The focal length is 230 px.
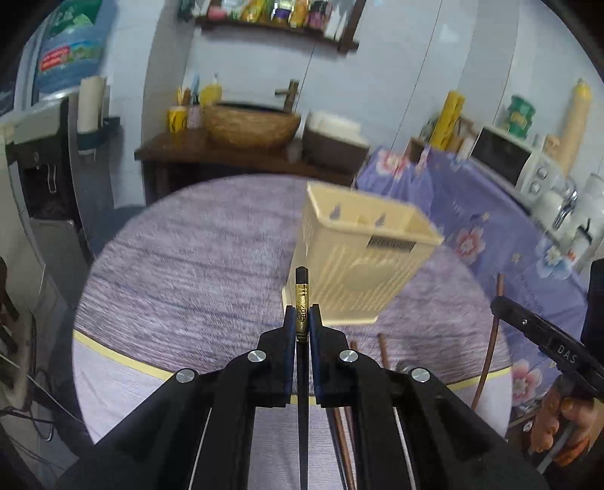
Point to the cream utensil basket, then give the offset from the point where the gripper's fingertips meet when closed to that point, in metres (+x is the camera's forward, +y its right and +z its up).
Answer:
[362,256], offset (0.077, 0.055, 0.031)

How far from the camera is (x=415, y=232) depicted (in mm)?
251

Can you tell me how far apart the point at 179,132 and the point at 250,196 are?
644 mm

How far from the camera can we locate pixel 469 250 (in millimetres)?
710

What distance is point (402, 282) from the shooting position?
0.250m

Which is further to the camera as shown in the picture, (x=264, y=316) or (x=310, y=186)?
(x=264, y=316)

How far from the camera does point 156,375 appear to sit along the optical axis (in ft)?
0.581

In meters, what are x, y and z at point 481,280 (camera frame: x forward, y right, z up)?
(0.643, 0.638, -0.100)

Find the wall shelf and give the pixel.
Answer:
[275, 26]

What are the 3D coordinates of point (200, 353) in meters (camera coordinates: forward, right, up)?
(0.215, -0.109, -0.108)

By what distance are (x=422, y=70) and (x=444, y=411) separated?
1.480 metres

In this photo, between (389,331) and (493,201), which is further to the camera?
(493,201)

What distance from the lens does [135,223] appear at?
1.069 feet

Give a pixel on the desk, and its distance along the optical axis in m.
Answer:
[181, 264], 0.298 m

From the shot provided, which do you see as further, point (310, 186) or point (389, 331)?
point (389, 331)

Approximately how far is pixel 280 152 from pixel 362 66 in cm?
70.1

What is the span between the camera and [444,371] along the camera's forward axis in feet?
0.854

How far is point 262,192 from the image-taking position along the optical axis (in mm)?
507

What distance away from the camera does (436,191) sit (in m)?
0.951

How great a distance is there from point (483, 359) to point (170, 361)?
18.50 inches
